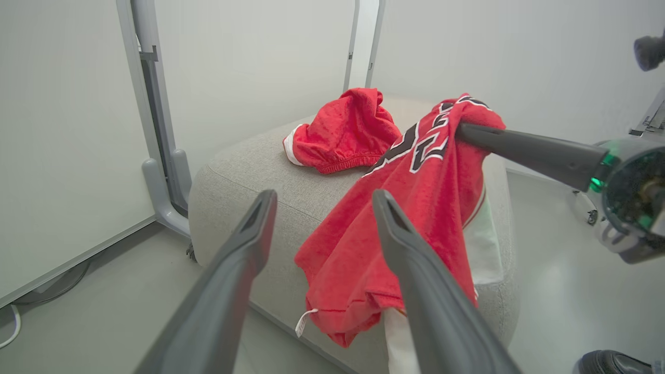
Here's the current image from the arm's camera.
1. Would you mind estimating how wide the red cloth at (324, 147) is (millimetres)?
Roughly 113 mm
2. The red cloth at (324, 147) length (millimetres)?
Roughly 174 mm
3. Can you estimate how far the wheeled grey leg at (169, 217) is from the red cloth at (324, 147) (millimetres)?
Roughly 573 mm
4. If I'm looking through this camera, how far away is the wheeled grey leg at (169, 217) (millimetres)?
Roughly 704 mm
